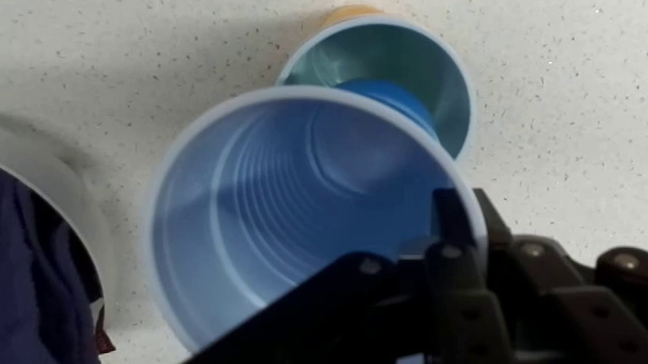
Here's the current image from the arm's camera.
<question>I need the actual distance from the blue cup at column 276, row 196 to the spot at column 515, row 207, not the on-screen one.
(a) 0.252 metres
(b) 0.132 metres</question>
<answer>a</answer>
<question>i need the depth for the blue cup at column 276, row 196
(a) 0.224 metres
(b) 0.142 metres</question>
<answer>a</answer>
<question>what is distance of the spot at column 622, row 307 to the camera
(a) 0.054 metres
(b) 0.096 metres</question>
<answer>b</answer>
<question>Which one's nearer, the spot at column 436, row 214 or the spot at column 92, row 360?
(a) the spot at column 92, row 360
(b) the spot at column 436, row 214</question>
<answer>b</answer>
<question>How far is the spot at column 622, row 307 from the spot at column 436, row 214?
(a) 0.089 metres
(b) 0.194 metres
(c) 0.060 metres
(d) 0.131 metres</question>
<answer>c</answer>
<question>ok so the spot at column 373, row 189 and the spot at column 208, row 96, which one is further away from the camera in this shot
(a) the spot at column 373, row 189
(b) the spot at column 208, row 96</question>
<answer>b</answer>
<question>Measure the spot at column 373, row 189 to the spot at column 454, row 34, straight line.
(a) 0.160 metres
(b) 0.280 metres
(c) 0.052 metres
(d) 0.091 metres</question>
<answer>a</answer>
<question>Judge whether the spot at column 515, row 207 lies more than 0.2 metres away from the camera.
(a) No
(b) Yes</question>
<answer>b</answer>
